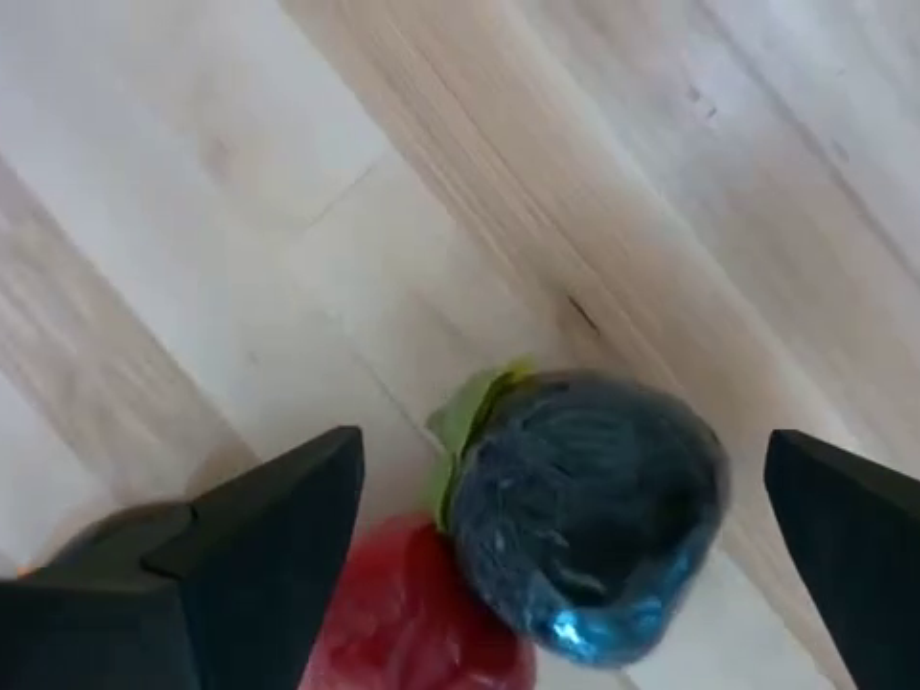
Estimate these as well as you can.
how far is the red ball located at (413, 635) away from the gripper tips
roughly 5.4 cm
